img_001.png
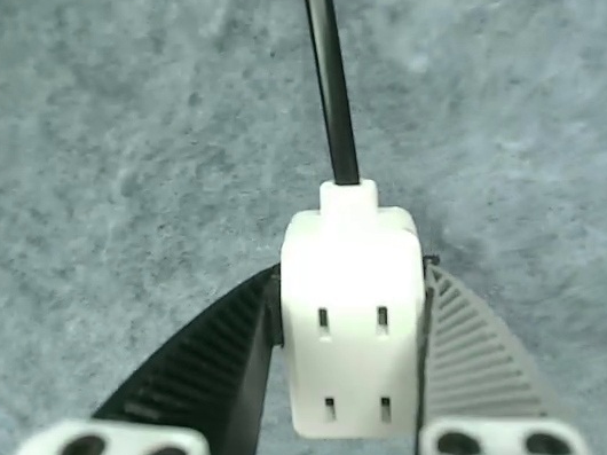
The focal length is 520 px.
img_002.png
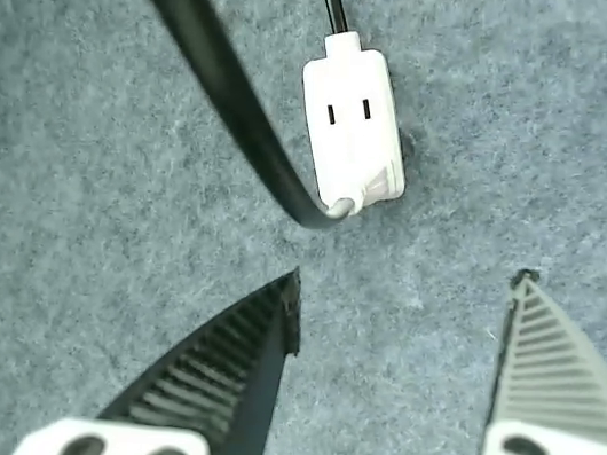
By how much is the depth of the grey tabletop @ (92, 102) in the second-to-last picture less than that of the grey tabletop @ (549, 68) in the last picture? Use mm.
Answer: 55 mm.
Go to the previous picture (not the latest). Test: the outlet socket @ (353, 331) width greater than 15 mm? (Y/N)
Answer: Y.
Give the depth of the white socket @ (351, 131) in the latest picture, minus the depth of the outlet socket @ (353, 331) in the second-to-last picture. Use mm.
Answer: 63 mm.
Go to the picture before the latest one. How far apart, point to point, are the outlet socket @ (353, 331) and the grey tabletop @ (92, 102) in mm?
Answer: ~80 mm.
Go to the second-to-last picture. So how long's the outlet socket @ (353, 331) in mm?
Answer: ~56 mm.
